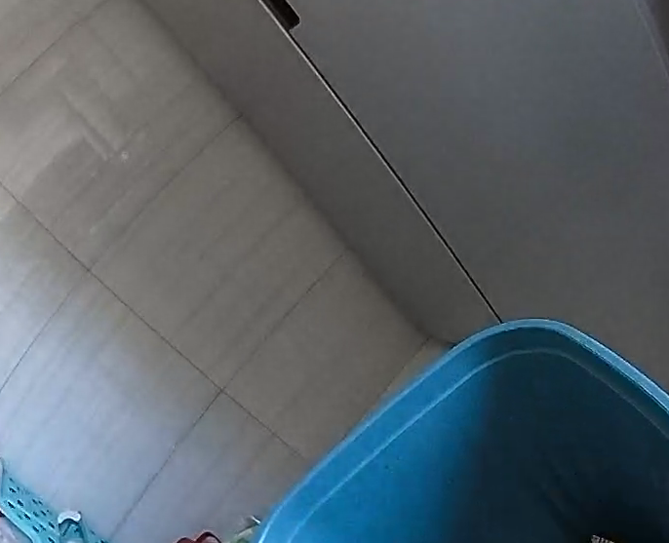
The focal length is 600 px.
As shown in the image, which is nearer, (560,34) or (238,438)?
(560,34)

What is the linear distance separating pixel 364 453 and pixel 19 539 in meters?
0.93

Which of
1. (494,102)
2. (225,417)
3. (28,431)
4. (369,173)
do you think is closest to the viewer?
(494,102)

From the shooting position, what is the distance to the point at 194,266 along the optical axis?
1239 mm

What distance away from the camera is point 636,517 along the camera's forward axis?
23.7cm

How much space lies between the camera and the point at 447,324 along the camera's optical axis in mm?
1271

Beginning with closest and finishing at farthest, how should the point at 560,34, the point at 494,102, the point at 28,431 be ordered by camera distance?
the point at 560,34
the point at 494,102
the point at 28,431

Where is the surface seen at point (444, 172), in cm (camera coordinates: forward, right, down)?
(80.0, 14.1, -13.7)

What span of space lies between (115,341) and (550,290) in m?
0.85

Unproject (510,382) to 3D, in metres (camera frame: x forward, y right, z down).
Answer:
(0.256, 0.079, 0.049)

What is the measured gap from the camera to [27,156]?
107.8cm

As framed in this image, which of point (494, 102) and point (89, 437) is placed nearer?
point (494, 102)

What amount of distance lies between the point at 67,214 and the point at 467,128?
0.81m

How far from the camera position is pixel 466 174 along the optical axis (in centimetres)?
76.6

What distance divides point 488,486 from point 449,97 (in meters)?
0.50

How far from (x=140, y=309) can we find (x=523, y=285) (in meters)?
0.76

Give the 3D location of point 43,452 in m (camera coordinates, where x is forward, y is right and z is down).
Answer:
(1.126, -0.634, 0.324)

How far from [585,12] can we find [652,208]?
216 millimetres

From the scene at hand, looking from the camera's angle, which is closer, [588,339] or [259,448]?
[588,339]

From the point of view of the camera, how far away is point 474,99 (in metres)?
0.63

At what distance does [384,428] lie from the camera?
265mm

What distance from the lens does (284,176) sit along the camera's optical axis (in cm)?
128.8

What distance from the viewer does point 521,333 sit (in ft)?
0.80
